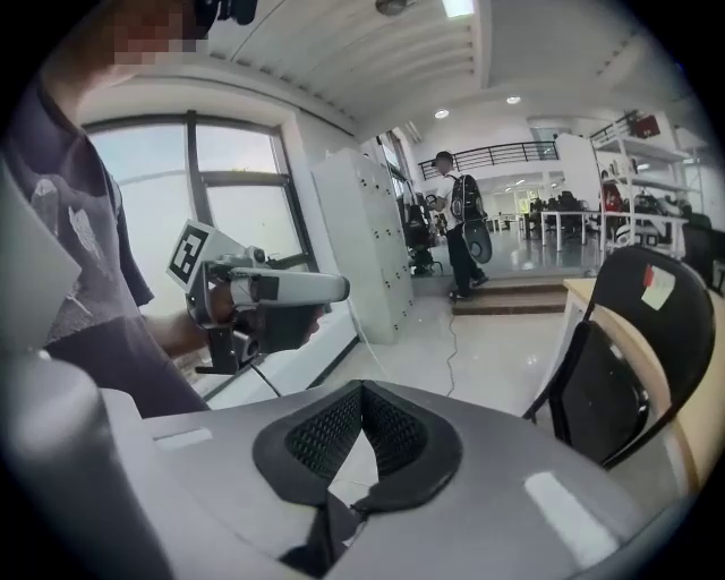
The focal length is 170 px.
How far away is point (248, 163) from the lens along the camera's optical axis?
1.179 m

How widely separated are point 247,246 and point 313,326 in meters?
1.399

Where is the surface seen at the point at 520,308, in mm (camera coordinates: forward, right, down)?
(1467, 1704, 162)

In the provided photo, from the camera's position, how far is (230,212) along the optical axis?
3.518 ft

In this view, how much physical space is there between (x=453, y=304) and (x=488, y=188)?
5765mm

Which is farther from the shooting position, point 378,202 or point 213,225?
point 378,202

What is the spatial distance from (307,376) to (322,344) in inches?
11.32

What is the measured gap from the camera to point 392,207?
6.059 feet

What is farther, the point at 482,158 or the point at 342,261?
the point at 482,158

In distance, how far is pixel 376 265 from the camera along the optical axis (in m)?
1.449

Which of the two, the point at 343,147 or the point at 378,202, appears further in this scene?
the point at 343,147

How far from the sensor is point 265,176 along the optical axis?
126.3 centimetres

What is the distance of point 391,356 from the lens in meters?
1.501

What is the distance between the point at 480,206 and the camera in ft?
4.810

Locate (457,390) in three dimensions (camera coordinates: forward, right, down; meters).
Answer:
(0.994, 0.642, 0.658)

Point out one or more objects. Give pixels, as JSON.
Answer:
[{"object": "chair", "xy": [634, 363]}]

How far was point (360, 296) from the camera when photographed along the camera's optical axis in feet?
5.306

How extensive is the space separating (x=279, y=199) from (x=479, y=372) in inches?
89.03
